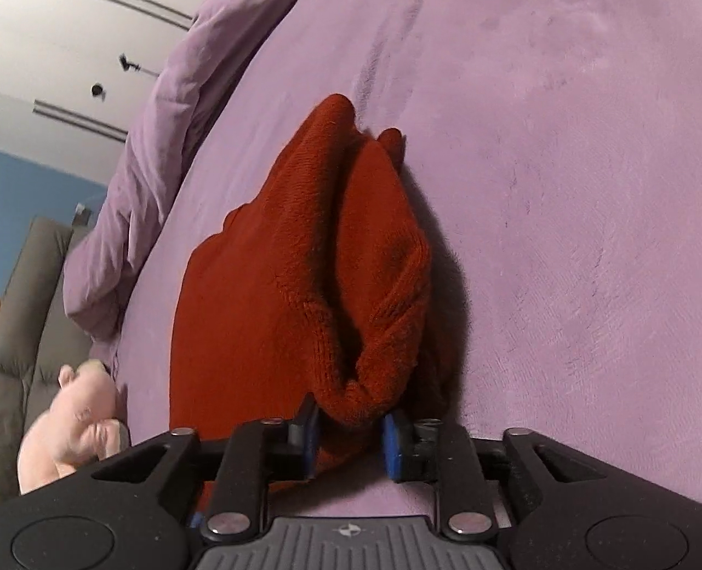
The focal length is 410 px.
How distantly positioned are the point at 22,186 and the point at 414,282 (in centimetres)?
269.7

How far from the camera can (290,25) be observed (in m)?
0.57

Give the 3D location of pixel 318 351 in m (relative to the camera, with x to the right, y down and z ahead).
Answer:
(-0.012, 0.024, 0.145)

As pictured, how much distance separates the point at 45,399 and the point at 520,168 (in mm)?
1688

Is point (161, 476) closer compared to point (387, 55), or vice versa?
point (161, 476)

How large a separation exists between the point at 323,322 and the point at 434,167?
0.349ft

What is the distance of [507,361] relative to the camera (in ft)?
0.44

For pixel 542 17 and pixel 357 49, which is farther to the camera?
pixel 357 49

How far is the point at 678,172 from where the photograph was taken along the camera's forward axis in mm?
97

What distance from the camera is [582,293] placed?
119 millimetres

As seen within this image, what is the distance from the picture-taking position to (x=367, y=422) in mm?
132

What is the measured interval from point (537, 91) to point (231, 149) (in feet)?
1.70

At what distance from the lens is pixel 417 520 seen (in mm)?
57

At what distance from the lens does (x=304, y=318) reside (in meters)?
0.16

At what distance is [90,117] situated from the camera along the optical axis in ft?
6.19

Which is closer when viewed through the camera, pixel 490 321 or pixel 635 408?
pixel 635 408

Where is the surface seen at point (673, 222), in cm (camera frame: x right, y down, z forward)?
(10.0, -2.1, 9.6)
